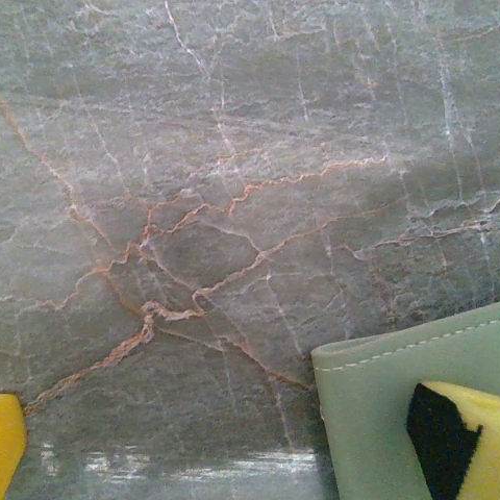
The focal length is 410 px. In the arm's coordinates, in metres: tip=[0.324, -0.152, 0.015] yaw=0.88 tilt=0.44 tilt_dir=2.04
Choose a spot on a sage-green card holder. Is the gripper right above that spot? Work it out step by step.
Sage-green card holder: pixel (490, 349)
Going straight down, the gripper lands at: (209, 392)
Error right in the picture ≈ 0.064 m
Error up in the picture ≈ 0.010 m
Picture right, in the arm's axes = (cos(yaw), sin(yaw)) = (cos(0.88), sin(0.88)) = (0.637, 0.771)
Picture up, in the arm's axes = (-sin(yaw), cos(yaw)) = (-0.771, 0.637)
Move = error right × picture right + error up × picture up = 0.064 × (0.637, 0.771) + 0.010 × (-0.771, 0.637) = (0.033, 0.056) m
Target = tip + move = (0.324, -0.152) + (0.033, 0.056) = (0.357, -0.096) m
Length of the move = √(0.033² + 0.056²) = 0.065 m
Lined up (within 0.02 m)? 0.065 ≥ 0.02, so no
